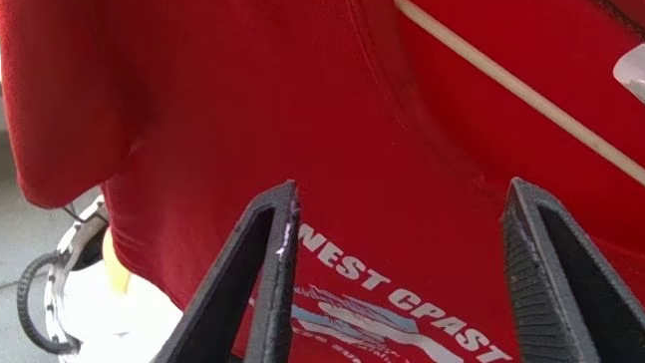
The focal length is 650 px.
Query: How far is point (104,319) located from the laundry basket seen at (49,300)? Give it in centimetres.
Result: 8.4 cm
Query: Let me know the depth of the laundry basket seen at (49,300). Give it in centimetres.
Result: 86.3 cm
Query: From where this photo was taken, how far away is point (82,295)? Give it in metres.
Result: 0.872 m
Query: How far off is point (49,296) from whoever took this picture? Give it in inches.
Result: 34.1 in
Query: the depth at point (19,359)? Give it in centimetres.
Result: 113.4 cm
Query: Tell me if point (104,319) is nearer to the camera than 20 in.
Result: no
